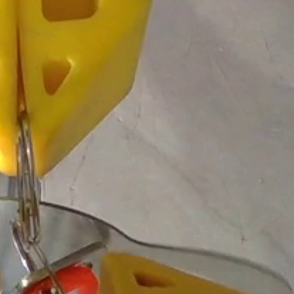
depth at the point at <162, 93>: 50.9 centimeters.
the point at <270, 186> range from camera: 47.3 centimeters.
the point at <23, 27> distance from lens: 9.2 centimeters.
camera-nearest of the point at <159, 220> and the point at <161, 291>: The point at <161, 291>.
